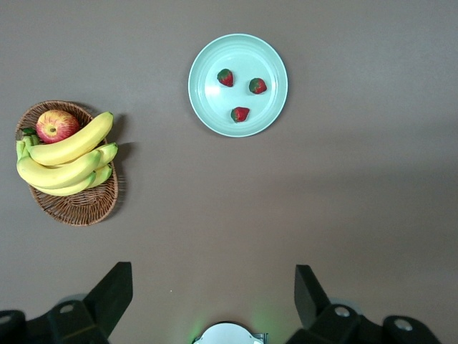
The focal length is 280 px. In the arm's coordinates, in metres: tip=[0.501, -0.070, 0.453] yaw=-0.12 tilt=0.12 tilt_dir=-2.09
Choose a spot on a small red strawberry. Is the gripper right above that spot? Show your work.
Small red strawberry: at (239, 114)
Going straight down, the gripper lands at: (236, 162)
Gap right in the image ≈ 0.009 m
Gap up in the image ≈ 0.104 m
Image right, in the arm's axes = (cos(yaw), sin(yaw)) = (cos(-0.12), sin(-0.12)) = (0.993, -0.120)
Image up, in the arm's axes = (-sin(yaw), cos(yaw)) = (0.120, 0.993)
Move = gap right × image right + gap up × image up = 0.009 × (0.993, -0.120) + 0.104 × (0.120, 0.993) = (0.021, 0.102) m
Goal = tip + move = (0.501, -0.070) + (0.021, 0.102) = (0.522, 0.032) m
Length of the move = √(0.021² + 0.102²) = 0.104 m
Lined up (within 0.02 m)? 0.104 ≥ 0.02, so no
